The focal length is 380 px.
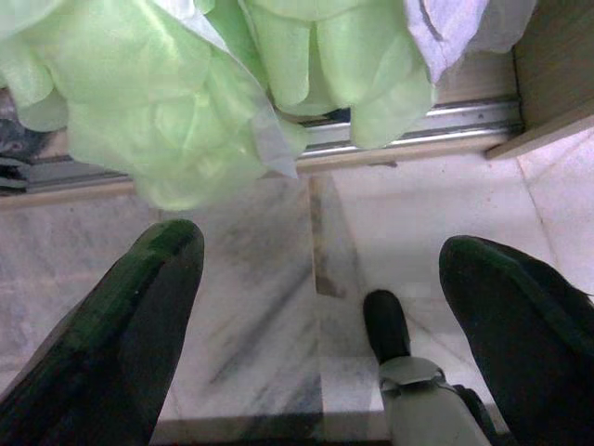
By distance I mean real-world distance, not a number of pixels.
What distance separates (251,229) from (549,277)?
0.610m

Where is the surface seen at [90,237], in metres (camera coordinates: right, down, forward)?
(-0.382, 0.025, 0.689)

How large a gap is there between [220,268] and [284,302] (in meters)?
0.129

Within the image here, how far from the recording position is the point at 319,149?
1.935 ft

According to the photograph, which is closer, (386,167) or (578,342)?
(578,342)

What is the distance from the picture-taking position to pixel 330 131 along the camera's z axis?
1.833 ft

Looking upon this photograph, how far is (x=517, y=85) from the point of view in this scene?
21.15 inches

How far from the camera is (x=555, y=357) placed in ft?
0.203

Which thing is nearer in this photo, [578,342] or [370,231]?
[578,342]

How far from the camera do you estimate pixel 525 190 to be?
2.030 ft

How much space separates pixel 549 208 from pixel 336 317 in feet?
1.294

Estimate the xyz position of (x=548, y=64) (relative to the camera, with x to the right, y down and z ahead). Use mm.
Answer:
(310, -198, 467)

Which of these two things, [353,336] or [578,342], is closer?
[578,342]

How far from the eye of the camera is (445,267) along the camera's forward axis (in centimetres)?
10.2

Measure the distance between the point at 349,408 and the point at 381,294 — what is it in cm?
20.1

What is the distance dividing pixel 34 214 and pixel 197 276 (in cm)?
75.7

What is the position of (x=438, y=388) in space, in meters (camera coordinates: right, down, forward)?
(0.118, 0.140, 0.319)

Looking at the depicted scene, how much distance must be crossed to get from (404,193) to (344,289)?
0.190 meters

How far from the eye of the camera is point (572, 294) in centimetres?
6.7

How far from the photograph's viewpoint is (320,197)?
0.653 metres

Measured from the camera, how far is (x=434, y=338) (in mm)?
619
